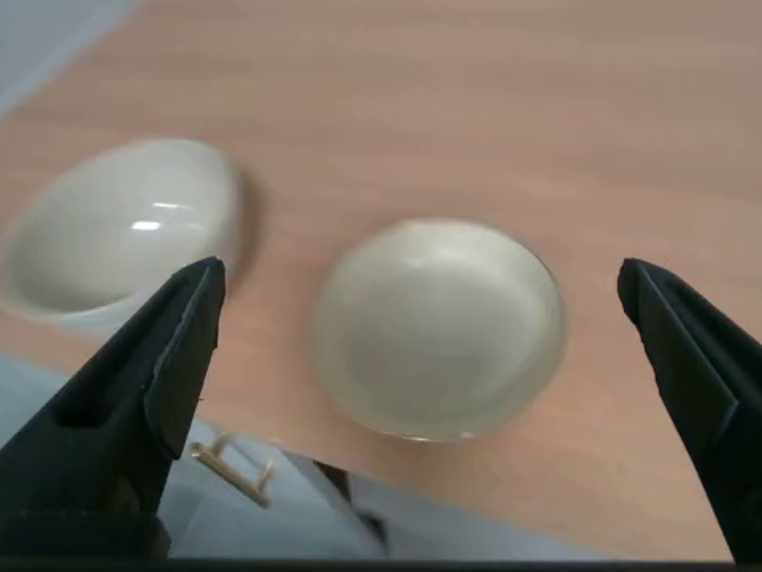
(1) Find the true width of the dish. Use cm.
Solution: It measures about 14.1 centimetres.
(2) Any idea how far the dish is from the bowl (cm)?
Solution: Approximately 24.0 centimetres.
